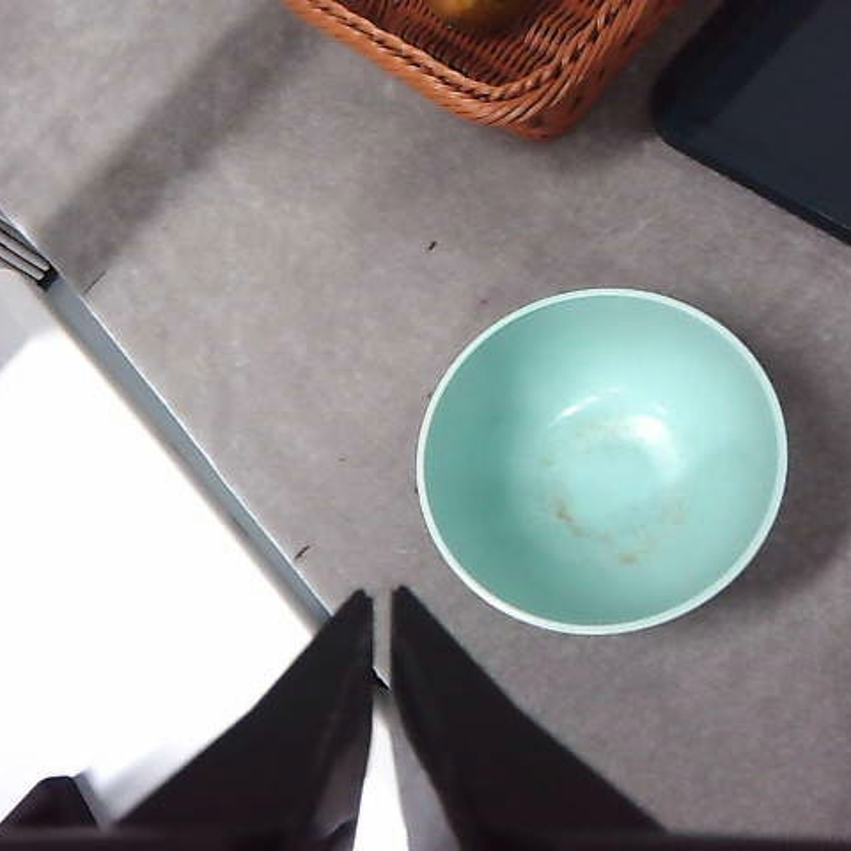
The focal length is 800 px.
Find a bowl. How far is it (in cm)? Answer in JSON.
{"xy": [605, 456], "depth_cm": 31.8}
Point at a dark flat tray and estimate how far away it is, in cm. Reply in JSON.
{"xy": [807, 116], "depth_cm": 32.8}
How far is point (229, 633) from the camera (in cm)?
35.5
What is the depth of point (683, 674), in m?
0.286
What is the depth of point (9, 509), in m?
0.430
